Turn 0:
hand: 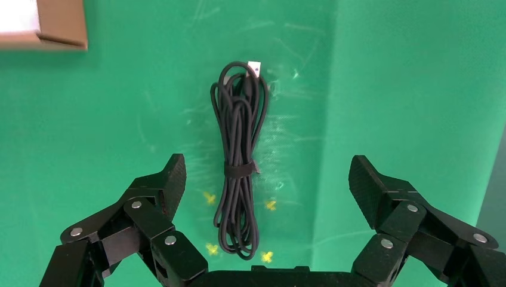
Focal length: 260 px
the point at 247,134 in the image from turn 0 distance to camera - 0.258 m
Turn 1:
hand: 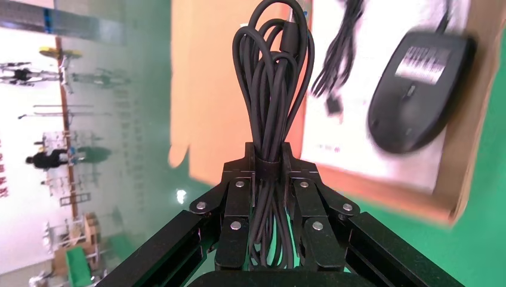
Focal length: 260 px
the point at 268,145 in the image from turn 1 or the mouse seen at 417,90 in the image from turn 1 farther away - the mouse seen at 417,90 in the image from turn 1
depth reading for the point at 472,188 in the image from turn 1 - 0.222 m
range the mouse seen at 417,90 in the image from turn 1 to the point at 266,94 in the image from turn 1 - 0.143 m
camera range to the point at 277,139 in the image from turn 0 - 0.274 m
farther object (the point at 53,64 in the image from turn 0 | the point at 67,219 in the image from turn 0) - the point at 67,219 in the image from turn 0
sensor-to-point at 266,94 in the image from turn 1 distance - 0.144 m
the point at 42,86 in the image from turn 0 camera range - 0.271 m
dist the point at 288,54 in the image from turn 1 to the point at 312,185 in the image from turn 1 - 0.068 m
